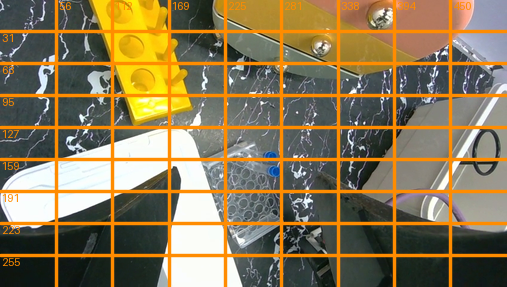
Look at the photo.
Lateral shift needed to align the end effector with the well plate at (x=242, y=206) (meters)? Left by 0.007 metres.
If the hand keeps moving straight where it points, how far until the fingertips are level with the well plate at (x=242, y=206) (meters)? 0.098 metres.
